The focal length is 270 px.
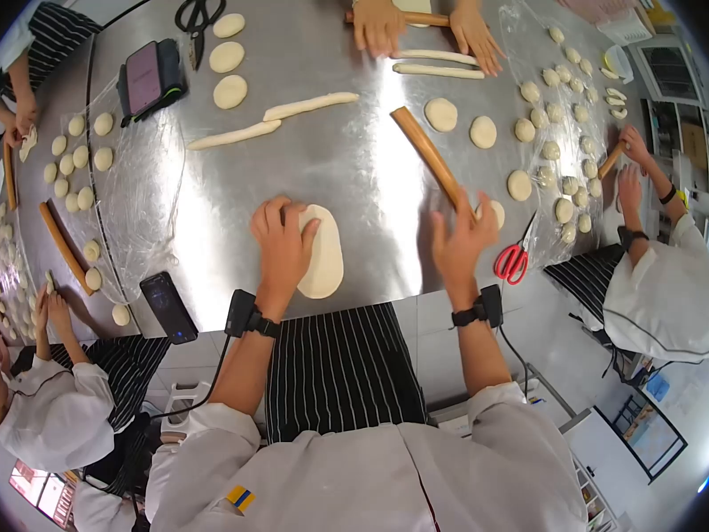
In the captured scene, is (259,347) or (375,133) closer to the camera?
(259,347)

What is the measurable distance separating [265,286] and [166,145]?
1.081 feet

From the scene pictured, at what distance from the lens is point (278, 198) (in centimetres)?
41.2

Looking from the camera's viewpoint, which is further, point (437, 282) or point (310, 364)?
point (310, 364)

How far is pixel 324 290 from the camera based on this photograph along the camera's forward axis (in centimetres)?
50.4

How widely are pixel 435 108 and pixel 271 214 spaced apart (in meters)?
0.33

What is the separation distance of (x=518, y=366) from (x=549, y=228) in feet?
5.93

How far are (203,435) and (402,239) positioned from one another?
1.529 ft

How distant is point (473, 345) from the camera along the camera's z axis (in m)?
0.42

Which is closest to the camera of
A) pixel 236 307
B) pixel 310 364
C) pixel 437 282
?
pixel 236 307

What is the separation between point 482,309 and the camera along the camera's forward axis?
41.5 centimetres

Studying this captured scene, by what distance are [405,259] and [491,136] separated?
30.7 centimetres

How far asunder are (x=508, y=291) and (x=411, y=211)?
58.64 inches

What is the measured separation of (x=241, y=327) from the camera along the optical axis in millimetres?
368

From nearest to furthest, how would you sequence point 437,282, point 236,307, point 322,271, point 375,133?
point 236,307
point 375,133
point 322,271
point 437,282

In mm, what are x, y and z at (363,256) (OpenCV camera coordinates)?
(17, -17, 497)

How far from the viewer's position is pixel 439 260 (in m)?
0.45

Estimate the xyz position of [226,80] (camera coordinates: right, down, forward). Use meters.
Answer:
(-0.215, -0.317, 0.343)

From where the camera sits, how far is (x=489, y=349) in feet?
1.37

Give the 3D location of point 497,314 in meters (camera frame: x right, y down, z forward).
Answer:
(0.239, 0.081, 0.405)

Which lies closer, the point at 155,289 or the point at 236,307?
the point at 236,307

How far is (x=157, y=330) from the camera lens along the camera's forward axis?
1.591 feet

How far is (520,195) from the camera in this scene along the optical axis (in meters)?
0.49
